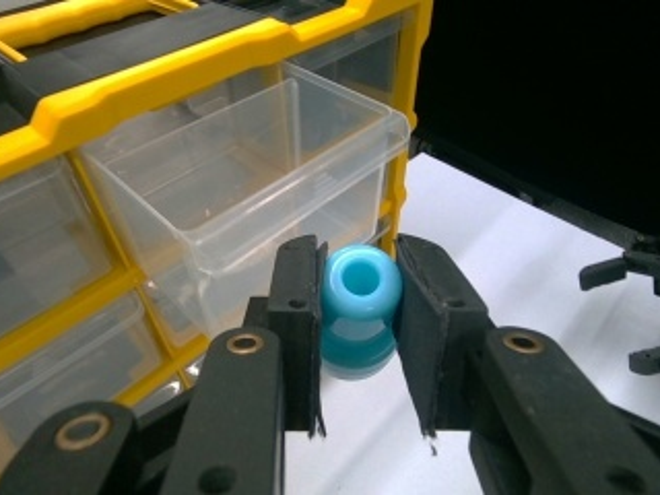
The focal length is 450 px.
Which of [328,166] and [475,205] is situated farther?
[475,205]

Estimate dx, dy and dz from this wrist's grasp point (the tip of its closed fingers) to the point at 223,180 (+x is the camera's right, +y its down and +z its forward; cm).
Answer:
(-6.2, -4.3, 12.5)

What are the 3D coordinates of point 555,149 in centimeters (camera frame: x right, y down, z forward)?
(55.6, -24.2, 112.6)

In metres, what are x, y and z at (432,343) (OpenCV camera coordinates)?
(0.018, 0.017, 0.080)

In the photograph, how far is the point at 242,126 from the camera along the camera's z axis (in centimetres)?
23.1

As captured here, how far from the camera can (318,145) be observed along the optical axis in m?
0.258

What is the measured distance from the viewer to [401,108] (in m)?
0.359

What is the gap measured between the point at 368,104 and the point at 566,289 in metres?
0.395

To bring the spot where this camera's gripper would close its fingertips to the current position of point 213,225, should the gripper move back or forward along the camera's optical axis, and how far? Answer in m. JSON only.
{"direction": "forward", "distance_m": 0.039}

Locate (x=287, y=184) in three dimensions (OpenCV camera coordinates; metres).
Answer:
(-0.016, -0.024, 0.168)

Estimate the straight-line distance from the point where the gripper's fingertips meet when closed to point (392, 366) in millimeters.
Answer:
350

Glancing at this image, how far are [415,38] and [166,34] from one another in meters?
0.176

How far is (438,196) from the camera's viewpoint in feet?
2.034

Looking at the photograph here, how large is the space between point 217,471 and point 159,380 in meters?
0.284

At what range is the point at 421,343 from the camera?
0.085 meters

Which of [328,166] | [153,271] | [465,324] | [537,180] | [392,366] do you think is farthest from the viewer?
[537,180]

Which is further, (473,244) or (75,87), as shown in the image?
(473,244)

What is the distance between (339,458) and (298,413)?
0.334 m

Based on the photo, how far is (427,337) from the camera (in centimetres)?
8.2

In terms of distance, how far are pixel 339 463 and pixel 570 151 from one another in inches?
40.00

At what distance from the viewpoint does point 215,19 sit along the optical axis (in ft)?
0.792

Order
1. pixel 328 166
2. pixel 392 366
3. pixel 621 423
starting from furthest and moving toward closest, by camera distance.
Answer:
1. pixel 392 366
2. pixel 328 166
3. pixel 621 423

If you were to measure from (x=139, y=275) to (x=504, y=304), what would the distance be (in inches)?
15.31

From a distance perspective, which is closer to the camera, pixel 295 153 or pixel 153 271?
pixel 153 271

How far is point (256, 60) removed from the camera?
232 mm

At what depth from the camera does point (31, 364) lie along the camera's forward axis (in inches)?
8.64

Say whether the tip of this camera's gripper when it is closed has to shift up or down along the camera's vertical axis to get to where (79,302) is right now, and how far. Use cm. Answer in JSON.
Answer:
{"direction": "down", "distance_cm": 2.2}
